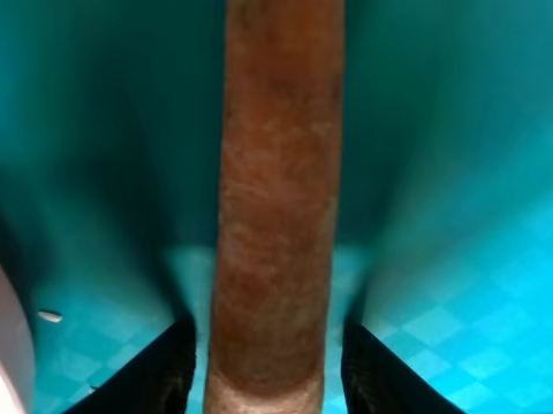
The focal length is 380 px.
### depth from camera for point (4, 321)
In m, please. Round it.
0.07 m

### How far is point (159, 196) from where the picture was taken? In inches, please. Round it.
3 in

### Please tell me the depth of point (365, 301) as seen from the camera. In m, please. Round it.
0.09 m

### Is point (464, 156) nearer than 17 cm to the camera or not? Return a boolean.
True

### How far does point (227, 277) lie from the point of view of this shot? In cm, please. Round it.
6 cm

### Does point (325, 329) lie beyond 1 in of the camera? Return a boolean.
True

